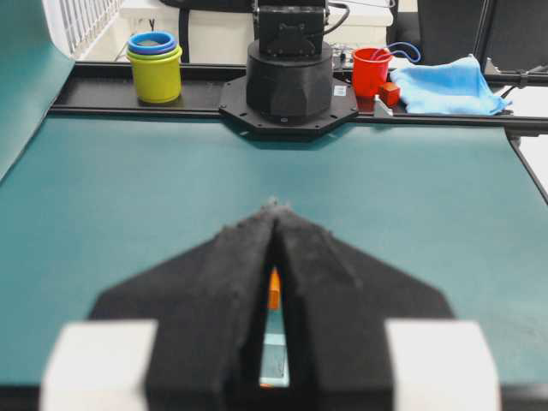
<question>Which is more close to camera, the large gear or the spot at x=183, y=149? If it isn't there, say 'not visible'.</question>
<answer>not visible</answer>
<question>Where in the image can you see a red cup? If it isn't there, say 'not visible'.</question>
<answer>x=370, y=70</answer>
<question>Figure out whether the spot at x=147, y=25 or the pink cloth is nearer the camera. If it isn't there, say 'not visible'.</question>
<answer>not visible</answer>
